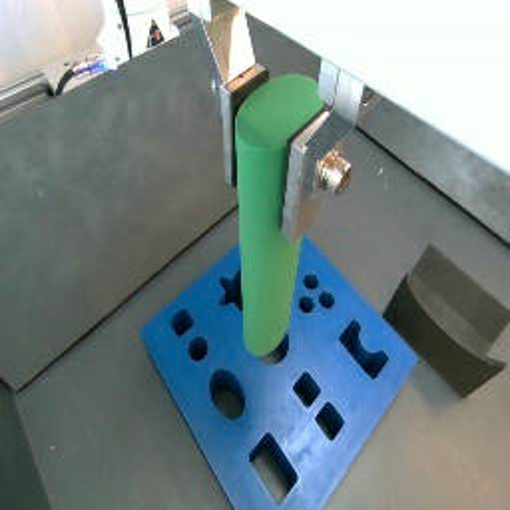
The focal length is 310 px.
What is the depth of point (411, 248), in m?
0.490
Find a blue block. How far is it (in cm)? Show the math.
Location: (299, 429)
Edge pixels: (200, 446), (362, 299)
Apparent span = sqrt((362 - 200)**2 + (446 - 299)**2) = 219 px
Actual span ~ 22.8 cm
Distance from the camera = focal length * actual span / apparent span = 310 * 22.8 / 219 = 32.3 cm
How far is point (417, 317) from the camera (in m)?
0.385
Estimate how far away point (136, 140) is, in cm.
42.1
